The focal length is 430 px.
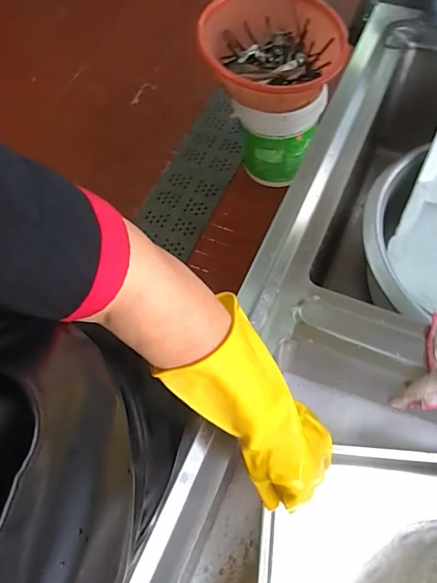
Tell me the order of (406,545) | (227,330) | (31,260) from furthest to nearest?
(406,545)
(227,330)
(31,260)

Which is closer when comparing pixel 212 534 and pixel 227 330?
pixel 227 330

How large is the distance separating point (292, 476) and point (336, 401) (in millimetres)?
245

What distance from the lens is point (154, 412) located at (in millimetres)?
406

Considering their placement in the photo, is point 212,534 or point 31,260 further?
point 212,534

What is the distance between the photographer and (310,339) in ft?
1.65

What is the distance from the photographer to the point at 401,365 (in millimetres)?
469

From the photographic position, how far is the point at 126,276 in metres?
0.27

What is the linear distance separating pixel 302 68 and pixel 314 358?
105.5 centimetres

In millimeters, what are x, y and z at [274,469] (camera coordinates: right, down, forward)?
(56, 170, 392)

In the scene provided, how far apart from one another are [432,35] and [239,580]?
0.90 meters

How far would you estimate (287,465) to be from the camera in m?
0.39

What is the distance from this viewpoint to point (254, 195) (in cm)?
159.5

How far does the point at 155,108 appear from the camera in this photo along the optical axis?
1.96 metres

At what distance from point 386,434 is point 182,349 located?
1.364 ft

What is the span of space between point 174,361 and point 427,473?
0.45 m

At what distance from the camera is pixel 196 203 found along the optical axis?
5.338 feet

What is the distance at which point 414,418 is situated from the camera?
0.58 meters

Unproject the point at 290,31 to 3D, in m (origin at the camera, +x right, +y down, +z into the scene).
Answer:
(0.238, -0.806, 1.377)

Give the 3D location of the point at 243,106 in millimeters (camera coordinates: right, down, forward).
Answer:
(88, -548, 1324)

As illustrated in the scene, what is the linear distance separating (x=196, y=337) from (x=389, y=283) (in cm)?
41.4

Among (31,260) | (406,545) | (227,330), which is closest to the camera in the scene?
(31,260)
